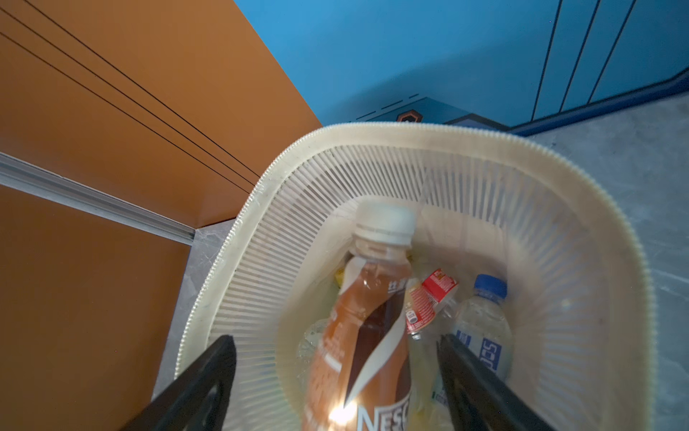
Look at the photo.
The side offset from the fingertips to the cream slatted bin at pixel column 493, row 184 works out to 112 millimeters right.
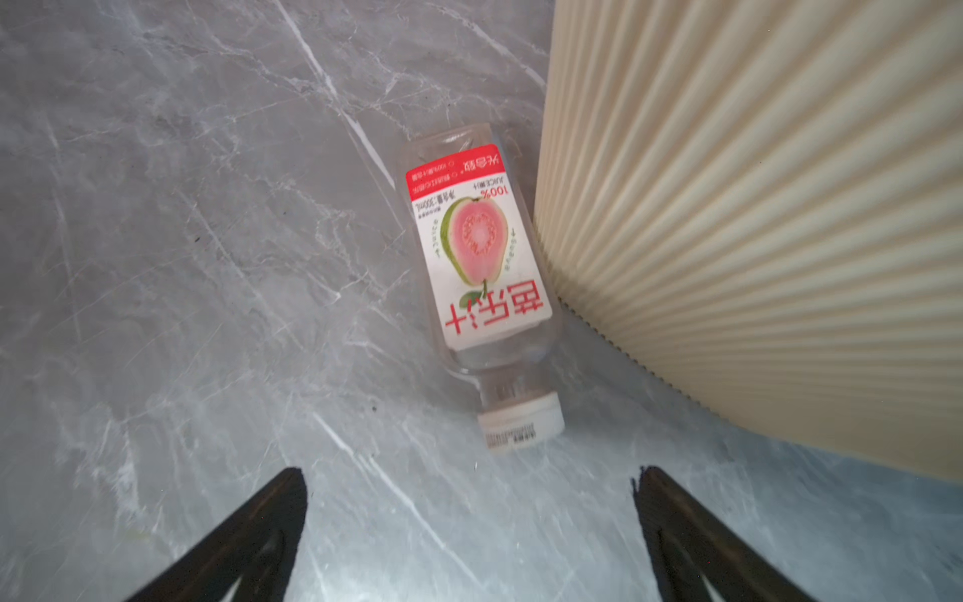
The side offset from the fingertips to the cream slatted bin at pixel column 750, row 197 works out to 54 millimeters right.
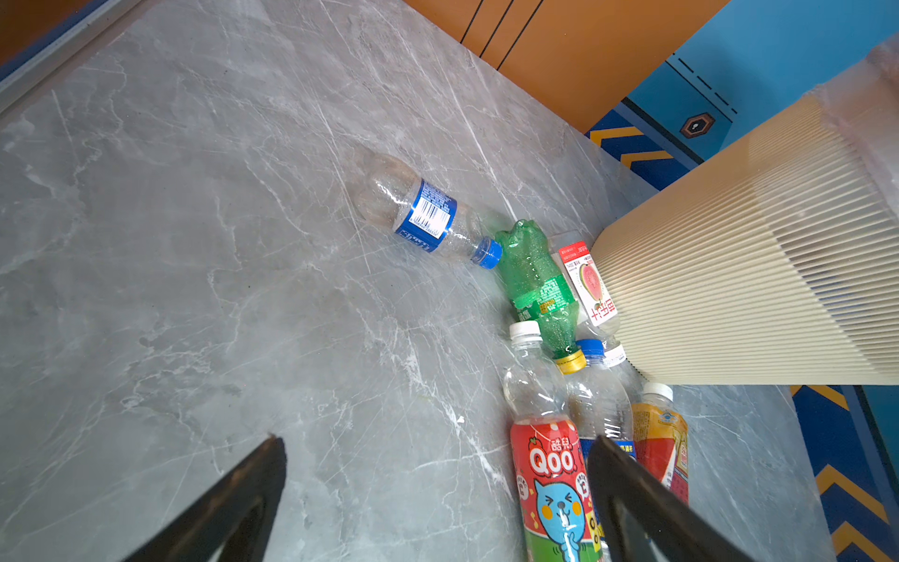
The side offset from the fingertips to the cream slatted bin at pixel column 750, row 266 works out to 280 millimeters right.
